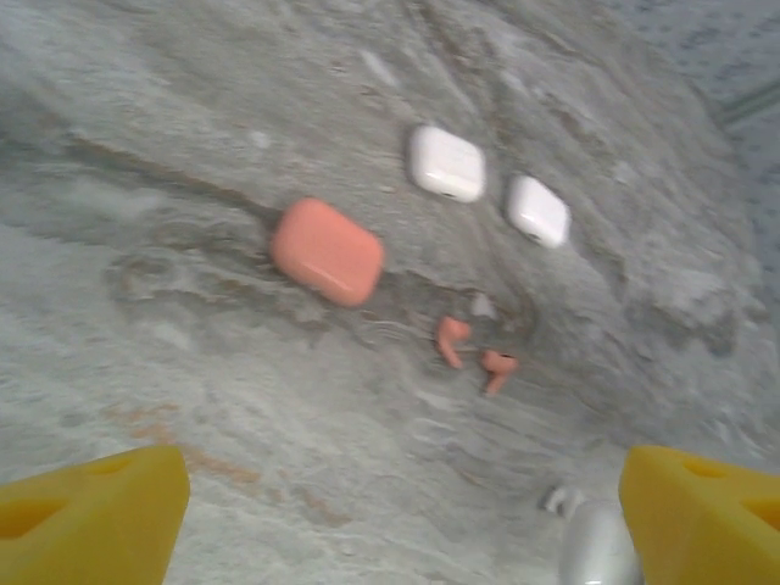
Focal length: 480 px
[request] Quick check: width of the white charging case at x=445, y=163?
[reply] 42 mm.
